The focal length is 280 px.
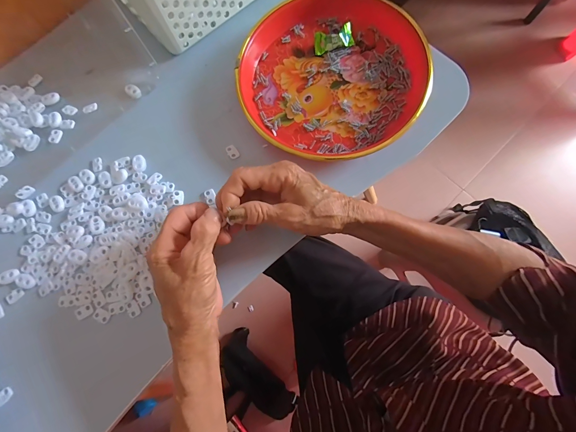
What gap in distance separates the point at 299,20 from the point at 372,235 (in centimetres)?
29.4

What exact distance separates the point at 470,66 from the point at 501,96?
0.597 feet

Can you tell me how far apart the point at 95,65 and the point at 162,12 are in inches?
5.66

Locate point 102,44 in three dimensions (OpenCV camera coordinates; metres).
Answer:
(-0.255, -0.236, 0.385)

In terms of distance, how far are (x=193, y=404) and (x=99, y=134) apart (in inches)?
12.93

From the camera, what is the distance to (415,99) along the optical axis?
0.323 metres

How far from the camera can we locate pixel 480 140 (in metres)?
1.298

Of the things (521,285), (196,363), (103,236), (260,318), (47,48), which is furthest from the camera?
(260,318)

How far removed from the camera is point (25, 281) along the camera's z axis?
1.031 feet

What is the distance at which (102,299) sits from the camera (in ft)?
1.015

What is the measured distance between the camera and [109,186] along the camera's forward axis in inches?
13.35

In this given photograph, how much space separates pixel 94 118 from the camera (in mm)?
358

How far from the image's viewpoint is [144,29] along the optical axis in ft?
1.138

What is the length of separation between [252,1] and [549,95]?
4.511 ft

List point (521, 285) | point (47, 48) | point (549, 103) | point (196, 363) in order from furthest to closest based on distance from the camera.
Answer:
point (549, 103) > point (47, 48) > point (521, 285) > point (196, 363)

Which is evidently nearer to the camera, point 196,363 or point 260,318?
point 196,363

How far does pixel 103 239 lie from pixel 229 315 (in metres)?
0.738

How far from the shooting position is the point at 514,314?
280 millimetres

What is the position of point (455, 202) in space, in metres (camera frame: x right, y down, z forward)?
(0.612, -0.048, 1.021)

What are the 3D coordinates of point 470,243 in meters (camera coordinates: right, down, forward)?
(0.176, 0.027, 0.270)

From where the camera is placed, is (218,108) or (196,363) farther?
(218,108)

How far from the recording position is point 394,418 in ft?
0.958

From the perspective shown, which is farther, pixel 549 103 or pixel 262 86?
pixel 549 103
